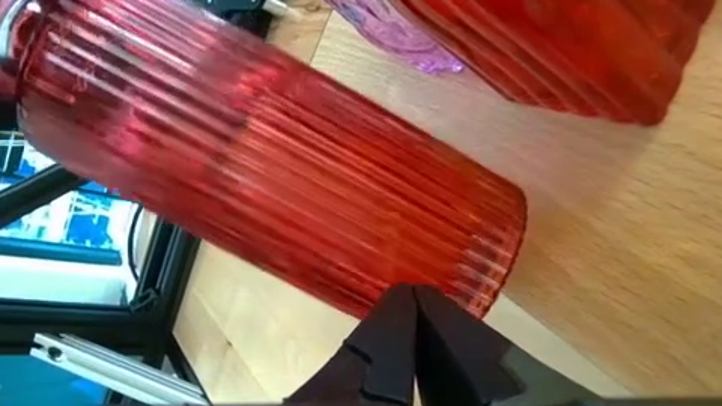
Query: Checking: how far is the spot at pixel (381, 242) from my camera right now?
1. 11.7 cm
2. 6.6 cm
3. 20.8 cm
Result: 1.
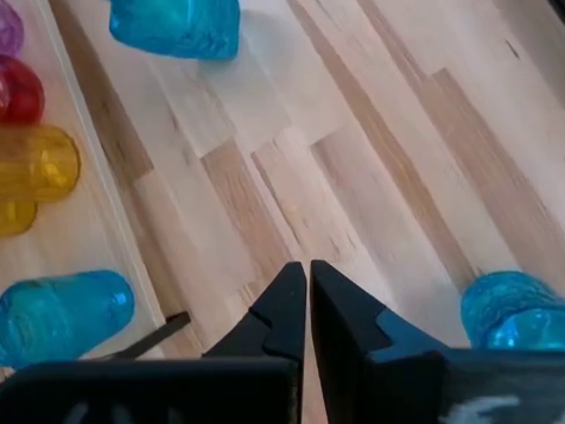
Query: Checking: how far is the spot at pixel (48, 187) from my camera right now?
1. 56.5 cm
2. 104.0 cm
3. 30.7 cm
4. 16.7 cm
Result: 3.
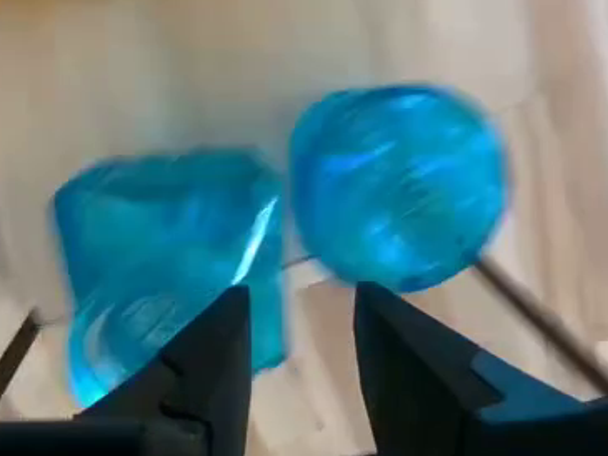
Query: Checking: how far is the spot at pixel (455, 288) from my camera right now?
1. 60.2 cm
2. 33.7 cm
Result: 2.
